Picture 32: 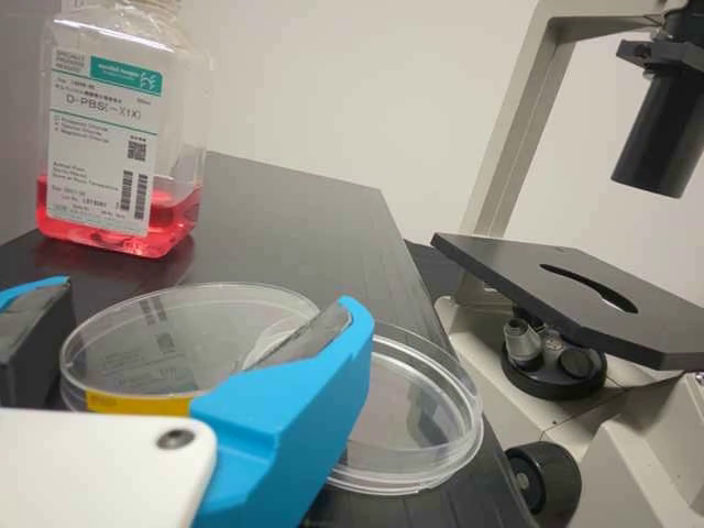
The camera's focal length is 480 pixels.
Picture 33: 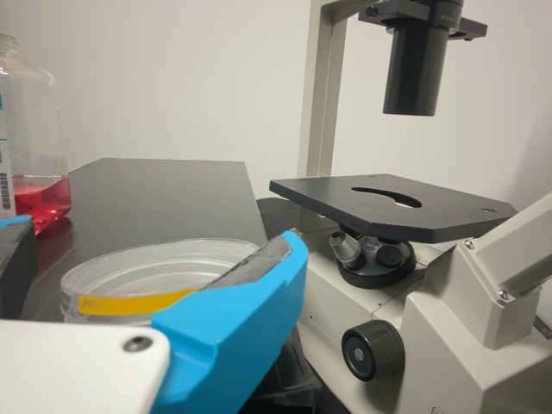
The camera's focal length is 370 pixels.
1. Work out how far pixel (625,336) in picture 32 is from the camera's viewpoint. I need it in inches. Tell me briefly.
Estimated at 10.8 inches.
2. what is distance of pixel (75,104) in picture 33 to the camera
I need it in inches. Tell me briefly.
Maybe 38.0 inches.
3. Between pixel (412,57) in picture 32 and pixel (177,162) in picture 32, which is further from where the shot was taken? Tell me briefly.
I'd go with pixel (412,57) in picture 32.
